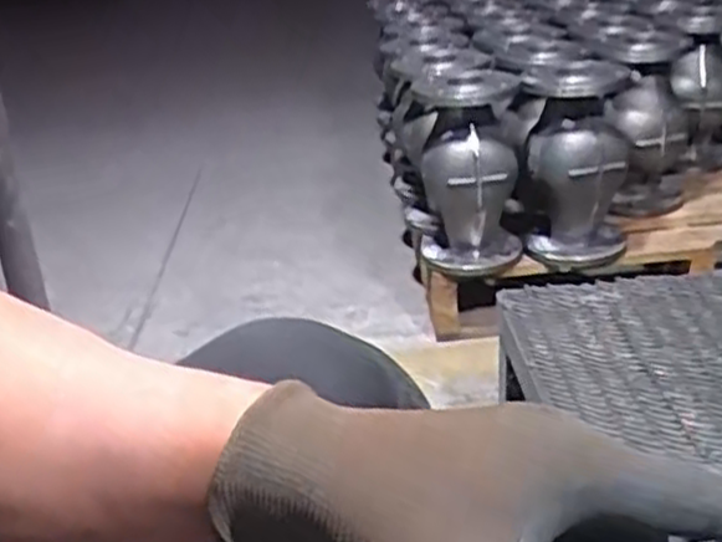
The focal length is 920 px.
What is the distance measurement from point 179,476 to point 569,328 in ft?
2.474

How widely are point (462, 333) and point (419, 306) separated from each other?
187 mm

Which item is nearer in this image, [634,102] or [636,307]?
[636,307]

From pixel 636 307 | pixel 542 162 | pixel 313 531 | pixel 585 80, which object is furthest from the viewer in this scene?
pixel 542 162

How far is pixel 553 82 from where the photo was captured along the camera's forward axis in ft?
4.168

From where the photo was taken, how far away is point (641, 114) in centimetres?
140.9

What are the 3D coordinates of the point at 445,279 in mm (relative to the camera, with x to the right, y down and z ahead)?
(128, 12, 1399)

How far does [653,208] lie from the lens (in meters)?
1.527

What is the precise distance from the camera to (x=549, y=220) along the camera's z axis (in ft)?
4.825

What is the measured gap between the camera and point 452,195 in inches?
52.48

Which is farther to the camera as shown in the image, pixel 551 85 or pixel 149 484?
pixel 551 85

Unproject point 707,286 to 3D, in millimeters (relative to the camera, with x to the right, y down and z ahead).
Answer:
(401, 18, 1062)

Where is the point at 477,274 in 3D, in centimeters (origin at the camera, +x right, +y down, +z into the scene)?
(17.3, 0.5, 136.3)

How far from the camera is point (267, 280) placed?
1.928 m

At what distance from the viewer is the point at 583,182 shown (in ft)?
4.311

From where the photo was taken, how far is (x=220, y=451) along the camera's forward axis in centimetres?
32.5

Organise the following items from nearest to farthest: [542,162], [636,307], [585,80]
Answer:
[636,307] < [585,80] < [542,162]

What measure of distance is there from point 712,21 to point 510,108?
46.1 centimetres

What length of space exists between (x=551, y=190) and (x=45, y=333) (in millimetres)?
1107

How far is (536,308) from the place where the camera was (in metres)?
1.077

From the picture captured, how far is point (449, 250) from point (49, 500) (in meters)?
1.081
